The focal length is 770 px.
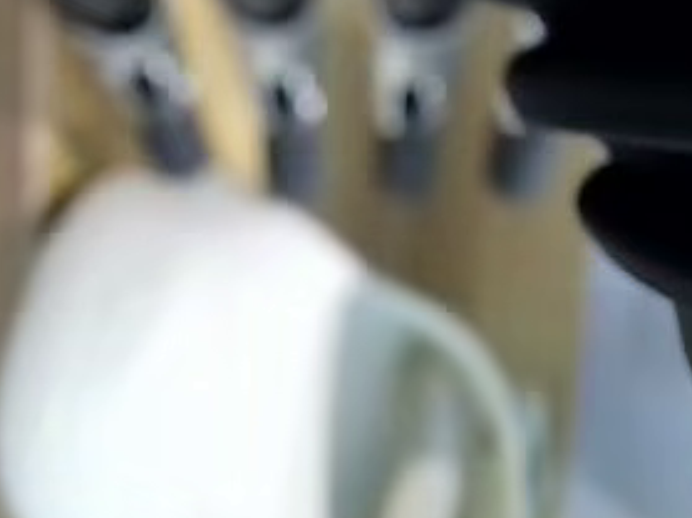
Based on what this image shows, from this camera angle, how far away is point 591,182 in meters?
0.090

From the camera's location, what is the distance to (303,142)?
0.582ft

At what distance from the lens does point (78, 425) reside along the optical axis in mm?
156

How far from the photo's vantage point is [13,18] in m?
0.152

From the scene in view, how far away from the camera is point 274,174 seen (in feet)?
0.634

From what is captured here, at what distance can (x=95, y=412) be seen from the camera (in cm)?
15.8

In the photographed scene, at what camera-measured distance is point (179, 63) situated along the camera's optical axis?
0.133 metres

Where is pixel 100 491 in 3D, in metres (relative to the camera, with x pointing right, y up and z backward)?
(-0.050, -0.048, -0.159)

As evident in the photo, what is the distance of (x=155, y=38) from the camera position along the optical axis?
0.123m

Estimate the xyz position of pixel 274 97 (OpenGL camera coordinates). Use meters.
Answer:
(-0.013, 0.030, -0.148)

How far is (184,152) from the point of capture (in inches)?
6.72
